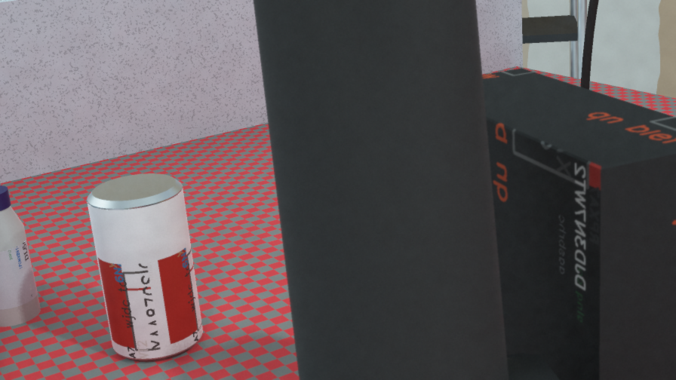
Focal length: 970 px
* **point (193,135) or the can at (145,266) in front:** The can at (145,266).
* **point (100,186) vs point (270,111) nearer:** Point (270,111).
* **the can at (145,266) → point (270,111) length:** 367 mm.
